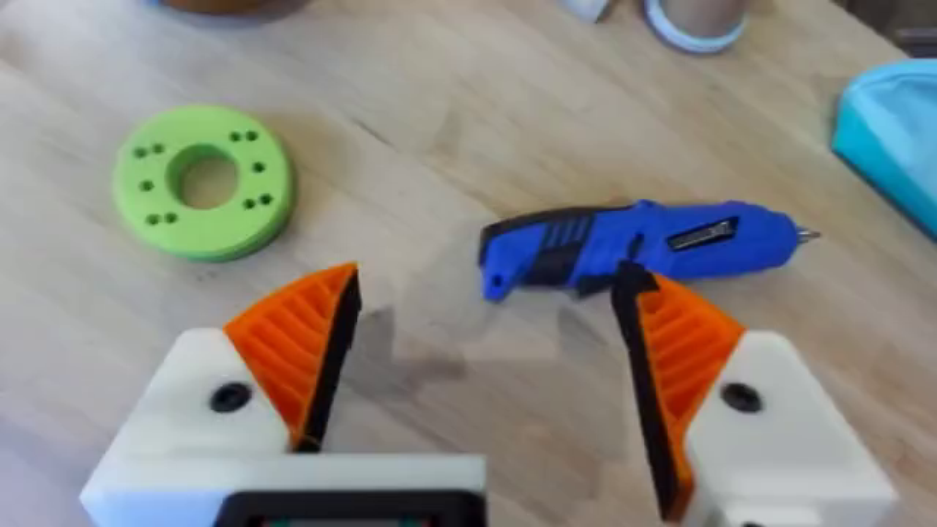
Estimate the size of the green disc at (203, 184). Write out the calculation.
True size: about 8.6 cm
Opposite edges: (203, 107), (203, 259)
Apparent size = 259 - 107 = 152 px
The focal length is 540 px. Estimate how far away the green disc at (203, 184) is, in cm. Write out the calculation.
Distance from the camera = focal length * true size / apparent size = 540 * 8.6 / 152 = 30.6 cm
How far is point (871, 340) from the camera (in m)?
0.367
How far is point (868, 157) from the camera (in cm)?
38.1
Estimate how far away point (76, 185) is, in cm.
29.6
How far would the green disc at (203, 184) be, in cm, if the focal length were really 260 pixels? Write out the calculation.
Distance from the camera = focal length * true size / apparent size = 260 * 8.6 / 152 = 14.7 cm
